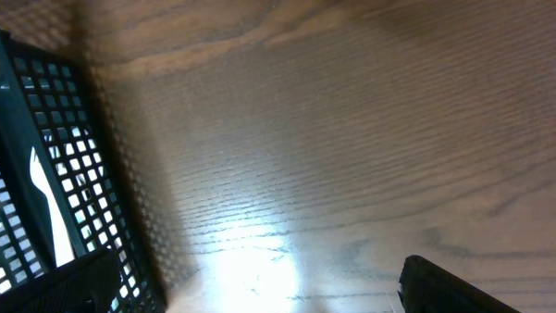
How far are the gripper fingertips from the dark basket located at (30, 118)? Round it.
about 7 in

